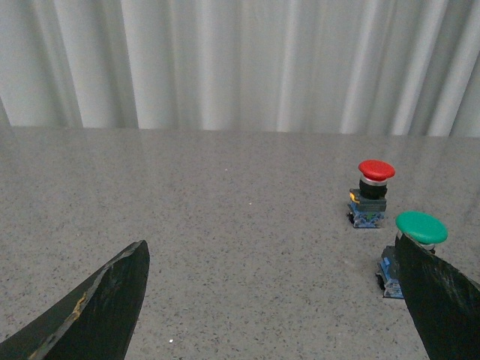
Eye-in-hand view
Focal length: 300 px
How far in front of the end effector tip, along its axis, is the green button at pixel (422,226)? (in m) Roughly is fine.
about 0.11 meters
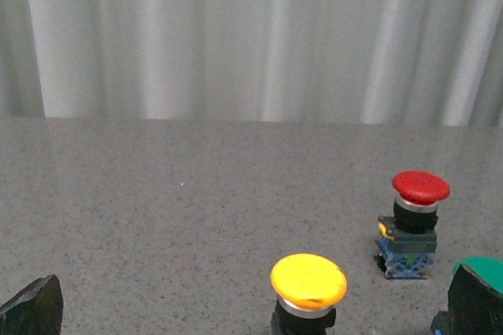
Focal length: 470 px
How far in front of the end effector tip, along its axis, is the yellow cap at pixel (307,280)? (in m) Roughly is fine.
about 0.11 meters
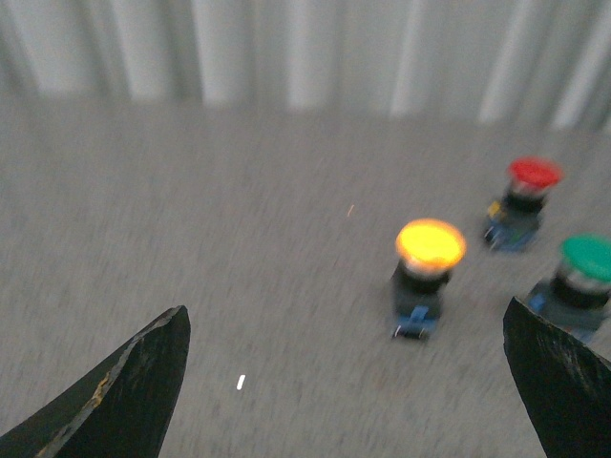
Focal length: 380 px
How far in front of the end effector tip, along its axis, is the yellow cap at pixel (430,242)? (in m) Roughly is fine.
about 0.11 meters
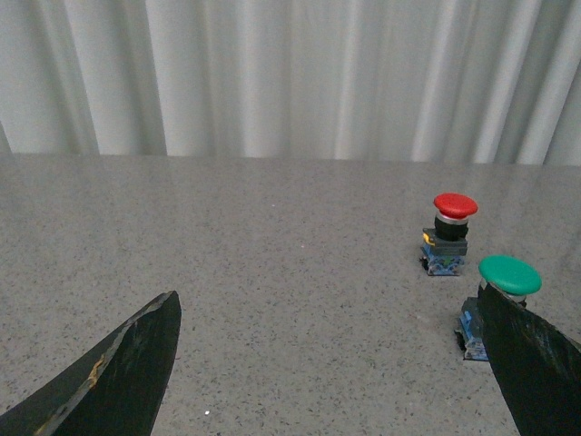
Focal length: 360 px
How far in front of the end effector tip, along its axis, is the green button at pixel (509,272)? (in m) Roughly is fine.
about 0.12 meters
